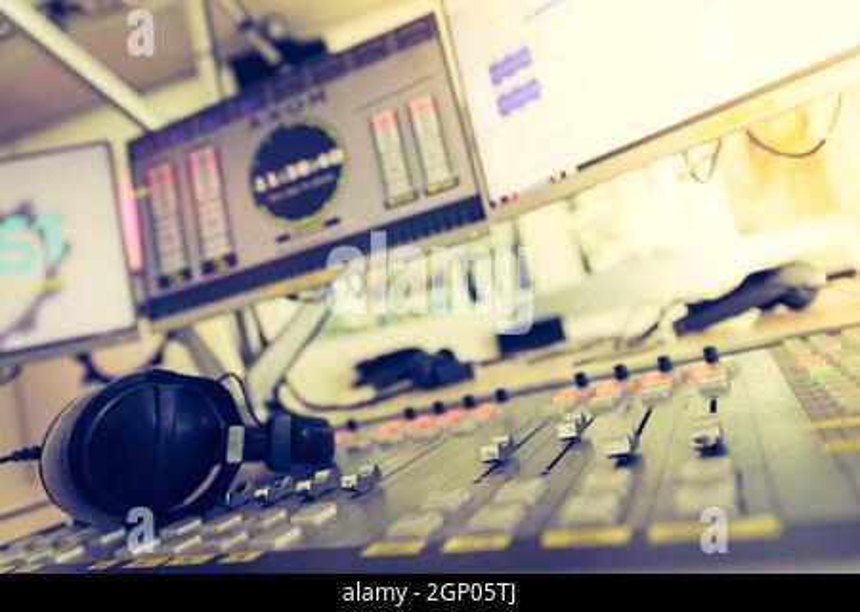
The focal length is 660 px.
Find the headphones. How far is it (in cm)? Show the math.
Position in the image: (167, 446)
Opposite edges: (41, 461), (331, 431)
Span in pixels = √((331 − 41)² + (461 − 431)²) = 292 px
Actual span ≈ 22.5 cm
Depth = focal length × actual span / span in pixels = 660 × 22.5 / 292 = 50.9 cm
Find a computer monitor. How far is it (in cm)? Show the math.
Position in the image: (302, 176)
Opposite edges: (146, 253), (455, 104)
Span in pixels = √((455 − 146)² + (253 − 104)²) = 343 px
Actual span ≈ 42.2 cm
Depth = focal length × actual span / span in pixels = 660 × 42.2 / 343 = 81.2 cm
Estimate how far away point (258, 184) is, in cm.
83.1
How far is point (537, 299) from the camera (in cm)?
109.0
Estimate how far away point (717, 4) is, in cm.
61.0
